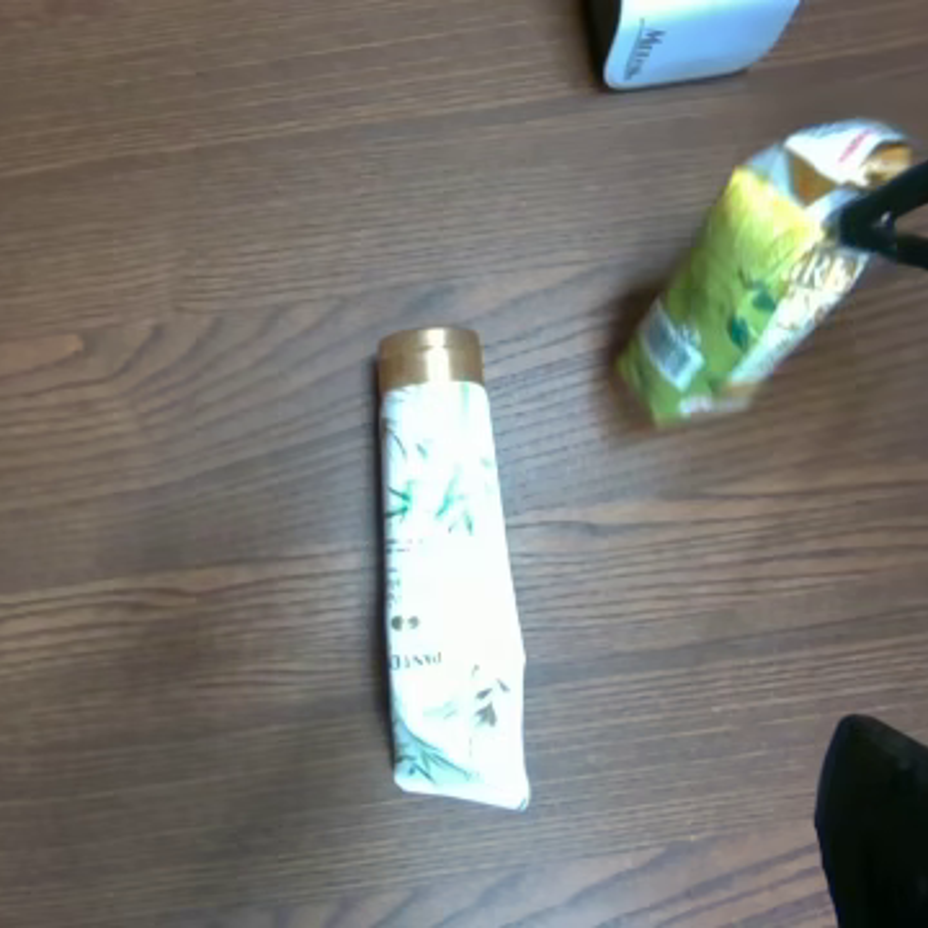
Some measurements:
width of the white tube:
6 centimetres
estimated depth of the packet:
32 centimetres
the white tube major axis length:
20 centimetres
